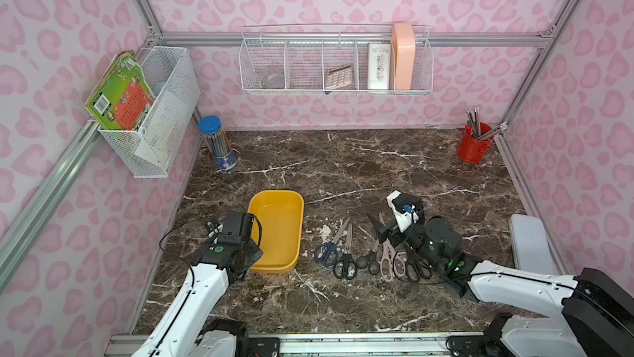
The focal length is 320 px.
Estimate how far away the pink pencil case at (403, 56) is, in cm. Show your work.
True size ≈ 18.6 cm
Endpoints: (403, 22), (403, 90)
Apparent size = 90 − 22 = 68 px
Distance from the camera = focal length × true size ÷ apparent size = 320 × 18.6 ÷ 68 = 87.5 cm
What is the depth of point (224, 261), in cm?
56.9
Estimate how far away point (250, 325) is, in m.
0.798
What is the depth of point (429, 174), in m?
1.099
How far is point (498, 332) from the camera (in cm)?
64.4
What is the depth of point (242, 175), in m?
1.105
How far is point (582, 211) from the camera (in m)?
0.902
